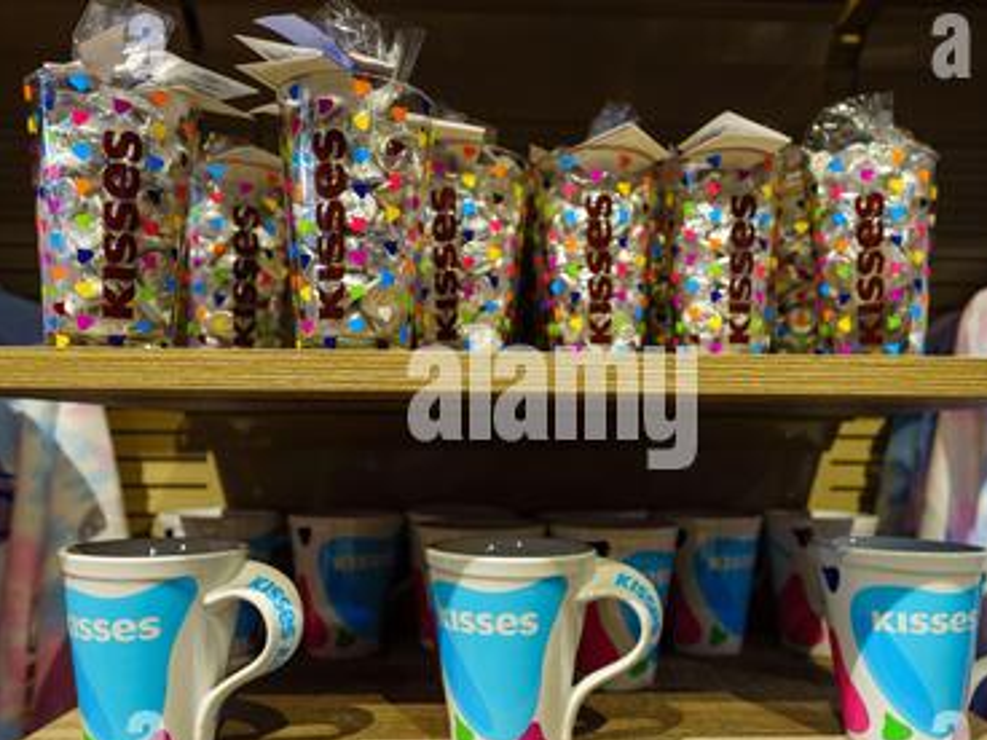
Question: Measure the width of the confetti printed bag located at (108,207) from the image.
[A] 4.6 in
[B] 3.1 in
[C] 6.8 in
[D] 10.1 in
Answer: B

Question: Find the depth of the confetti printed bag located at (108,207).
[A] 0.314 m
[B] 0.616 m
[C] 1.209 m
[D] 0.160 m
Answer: B

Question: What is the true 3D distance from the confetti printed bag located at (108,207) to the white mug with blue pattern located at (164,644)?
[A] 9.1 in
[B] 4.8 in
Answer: A

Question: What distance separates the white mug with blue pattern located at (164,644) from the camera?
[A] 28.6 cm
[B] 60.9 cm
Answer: B

